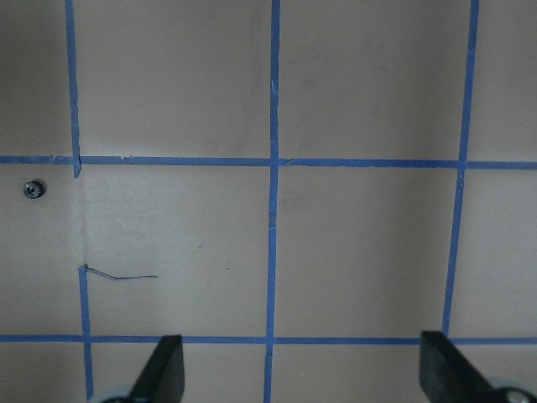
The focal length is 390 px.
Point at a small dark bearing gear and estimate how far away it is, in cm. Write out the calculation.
Pixel: (34, 189)
Endpoints: (23, 189), (44, 189)
Size in the image = 44 - 23 = 21 px
Real size: about 2.5 cm
Depth = focal length * real size / size in the image = 390 * 2.5 / 21 = 46.4 cm
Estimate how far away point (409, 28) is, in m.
0.46
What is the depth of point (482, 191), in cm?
50.0
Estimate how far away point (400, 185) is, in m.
0.50
